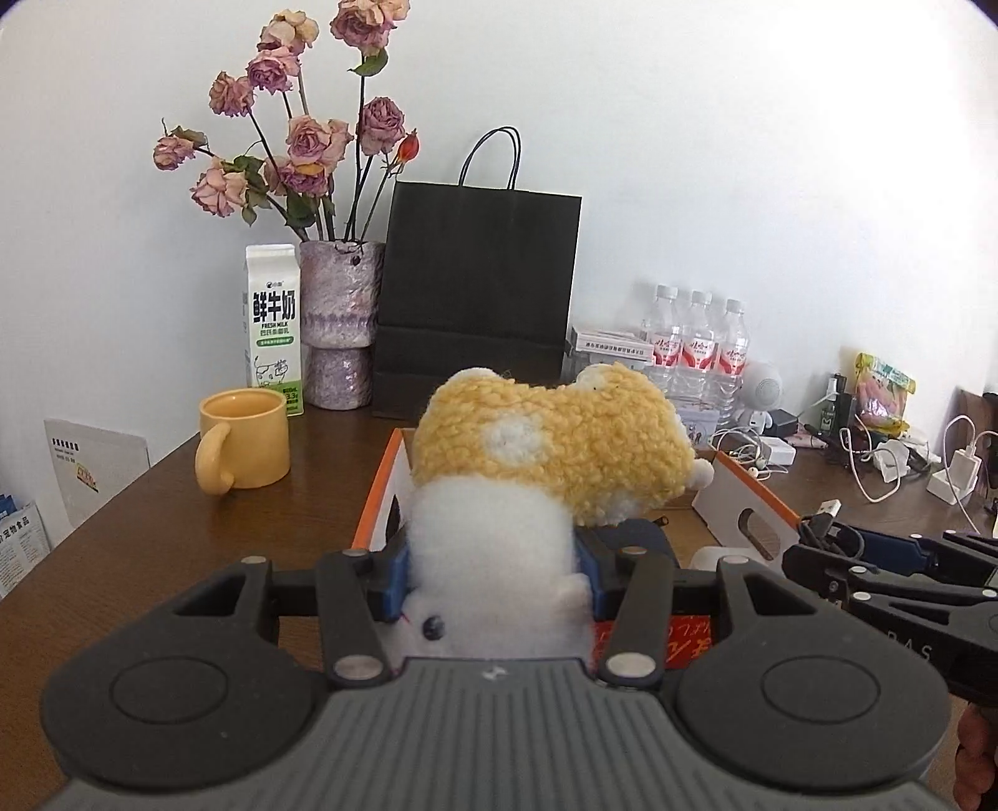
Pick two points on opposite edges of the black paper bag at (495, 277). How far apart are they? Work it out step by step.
Real span ≈ 24.7 cm
Edge pixels: (384, 264), (570, 286)
Span in pixels = √((570 - 384)² + (286 - 264)²) = 187 px
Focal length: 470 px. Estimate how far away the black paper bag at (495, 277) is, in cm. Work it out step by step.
Distance = focal length · real span / span in pixels = 470 · 24.7 / 187 = 62.1 cm
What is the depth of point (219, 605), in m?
0.077
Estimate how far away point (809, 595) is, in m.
0.072
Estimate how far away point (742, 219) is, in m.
0.648
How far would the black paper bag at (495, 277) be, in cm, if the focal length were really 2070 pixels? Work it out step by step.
Distance = focal length · real span / span in pixels = 2070 · 24.7 / 187 = 273.4 cm
